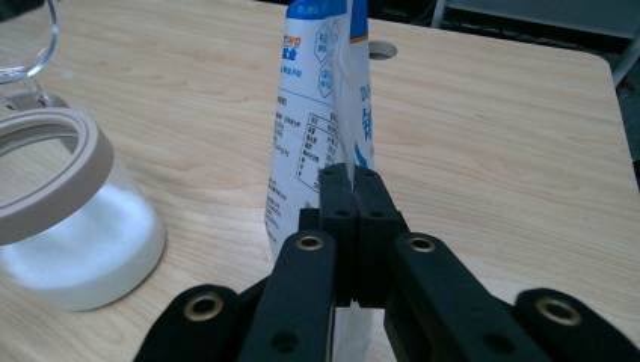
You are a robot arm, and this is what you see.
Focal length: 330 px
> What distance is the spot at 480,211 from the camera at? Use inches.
Around 9.2 in
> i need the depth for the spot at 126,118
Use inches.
Around 12.7 in
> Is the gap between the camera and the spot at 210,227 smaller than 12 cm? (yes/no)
No
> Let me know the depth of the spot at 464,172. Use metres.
Around 0.260 m
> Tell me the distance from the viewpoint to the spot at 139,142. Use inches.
Around 11.8 in
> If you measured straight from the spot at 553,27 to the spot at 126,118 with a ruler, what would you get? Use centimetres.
Around 161.9 cm
